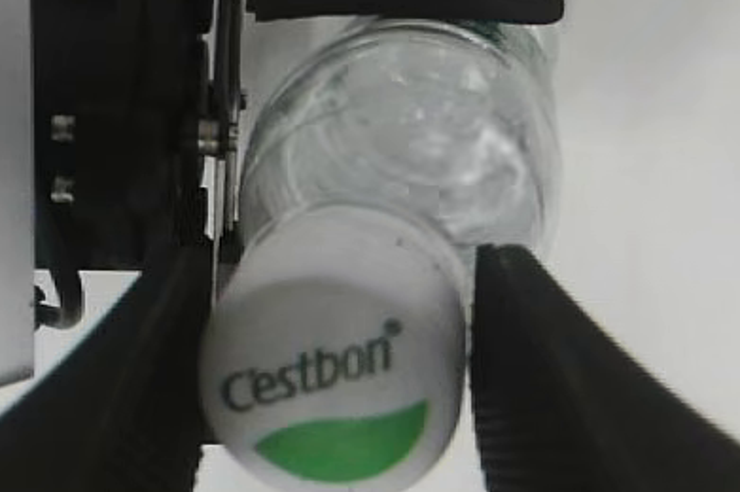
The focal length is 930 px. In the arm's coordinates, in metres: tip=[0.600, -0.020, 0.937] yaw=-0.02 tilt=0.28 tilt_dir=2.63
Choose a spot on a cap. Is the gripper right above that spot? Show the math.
Cap: at (339, 345)
Where the gripper would land: (344, 315)
Error right in the picture ≈ 0.004 m
Error up in the picture ≈ 0.007 m, after correcting for the viewing angle (in raw pixels, the point is below the landing spot)
Picture right, in the arm's axes = (cos(yaw), sin(yaw)) = (cos(-0.02), sin(-0.02)) = (1.000, -0.020)
Picture up, in the arm's axes = (-sin(yaw), cos(yaw)) = (0.020, 1.000)
Move = error right · picture right + error up · picture up = 0.004 · (1.000, -0.020) + 0.007 · (0.020, 1.000) = (0.004, 0.007) m
Target = tip + move = (0.600, -0.020) + (0.004, 0.007) = (0.604, -0.013) m
Distance to move = √(0.004² + 0.007²) = 0.008 m
Lined up (within 0.02 m)? 0.008 < 0.02, so yes
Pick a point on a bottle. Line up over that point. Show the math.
Bottle: at (405, 127)
Where the gripper would land: (344, 315)
Error right in the picture ≈ 0.002 m
Error up in the picture ≈ 0.014 m
Picture right, in the arm's axes = (cos(yaw), sin(yaw)) = (cos(-0.02), sin(-0.02)) = (1.000, -0.020)
Picture up, in the arm's axes = (-sin(yaw), cos(yaw)) = (0.020, 1.000)
Move = error right · picture right + error up · picture up = 0.002 · (1.000, -0.020) + 0.014 · (0.020, 1.000) = (0.002, 0.014) m
Target = tip + move = (0.600, -0.020) + (0.002, 0.014) = (0.602, -0.006) m
Distance to move = √(0.002² + 0.014²) = 0.014 m
Lined up to begin with (within 0.02 m)? 0.014 < 0.02, so yes
